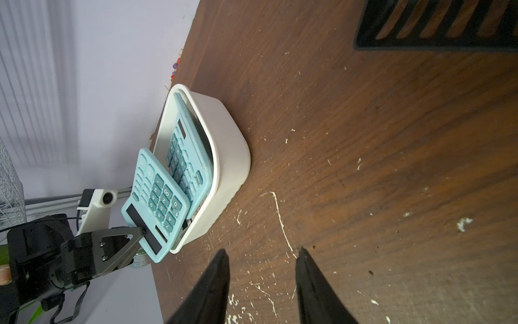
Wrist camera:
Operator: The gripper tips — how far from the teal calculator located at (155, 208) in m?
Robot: About 0.239 m.
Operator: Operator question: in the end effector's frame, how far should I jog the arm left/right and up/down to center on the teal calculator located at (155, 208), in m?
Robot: Left 0.160 m / down 0.098 m.
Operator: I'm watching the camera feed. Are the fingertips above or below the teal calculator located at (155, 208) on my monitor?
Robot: Below.
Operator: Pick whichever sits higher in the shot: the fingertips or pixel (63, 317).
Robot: The fingertips.
